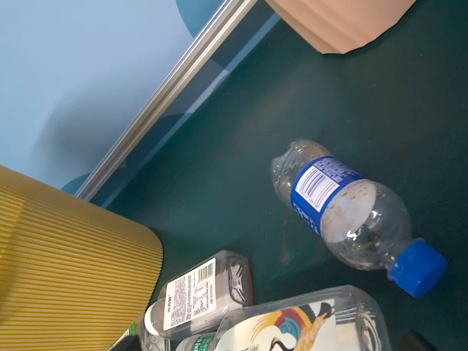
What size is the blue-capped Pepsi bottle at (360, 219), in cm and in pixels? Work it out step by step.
Real size: about 15.1 cm
Endpoints: (289, 145), (428, 290)
Size in the image = sqrt((428 - 289)^2 + (290 - 145)^2) = 201 px
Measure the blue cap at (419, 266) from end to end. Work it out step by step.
Real size: about 2.9 cm
Endpoints: (402, 288), (434, 249)
Size in the image = sqrt((434 - 402)^2 + (288 - 249)^2) = 50 px
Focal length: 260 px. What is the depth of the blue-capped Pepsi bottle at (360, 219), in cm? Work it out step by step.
Depth = focal length * real size / size in the image = 260 * 15.1 / 201 = 19.5 cm
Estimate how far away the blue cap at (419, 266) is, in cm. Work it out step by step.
Depth = focal length * real size / size in the image = 260 * 2.9 / 50 = 15.1 cm
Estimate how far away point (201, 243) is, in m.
0.388
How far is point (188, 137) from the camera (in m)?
0.556
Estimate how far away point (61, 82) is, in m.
0.493
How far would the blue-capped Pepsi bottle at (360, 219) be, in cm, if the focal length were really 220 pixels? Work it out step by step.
Depth = focal length * real size / size in the image = 220 * 15.1 / 201 = 16.5 cm
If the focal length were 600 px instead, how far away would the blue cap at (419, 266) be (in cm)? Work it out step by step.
Depth = focal length * real size / size in the image = 600 * 2.9 / 50 = 34.8 cm
